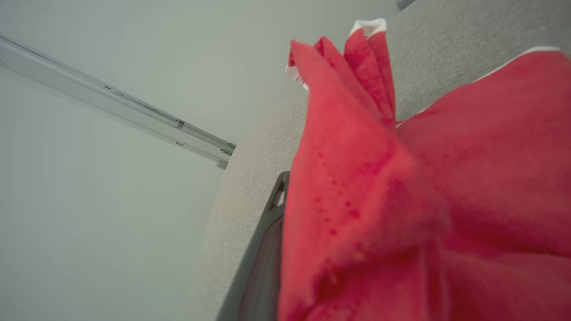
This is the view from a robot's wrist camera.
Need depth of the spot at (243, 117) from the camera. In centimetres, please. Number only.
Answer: 101.3
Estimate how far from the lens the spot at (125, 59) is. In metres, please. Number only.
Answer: 0.817
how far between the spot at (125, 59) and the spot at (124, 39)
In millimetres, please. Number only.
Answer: 100
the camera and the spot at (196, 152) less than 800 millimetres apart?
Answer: Nope.
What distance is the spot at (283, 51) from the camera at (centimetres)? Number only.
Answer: 67.5
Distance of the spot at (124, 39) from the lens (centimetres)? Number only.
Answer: 73.8
